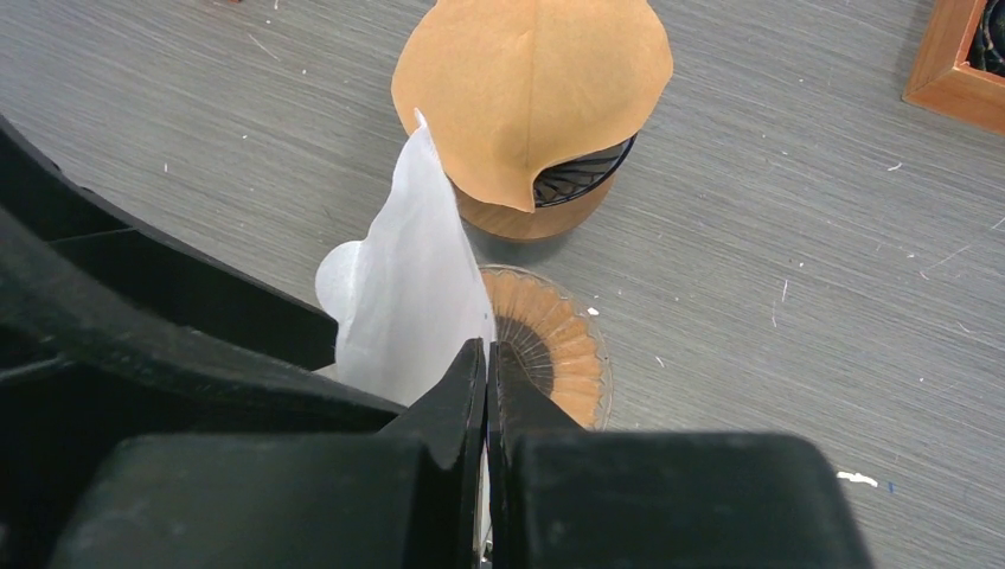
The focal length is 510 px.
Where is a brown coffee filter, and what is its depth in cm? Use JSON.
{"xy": [532, 77], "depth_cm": 19.2}
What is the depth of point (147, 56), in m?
0.429
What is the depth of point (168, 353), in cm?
6.9
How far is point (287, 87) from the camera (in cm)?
42.4
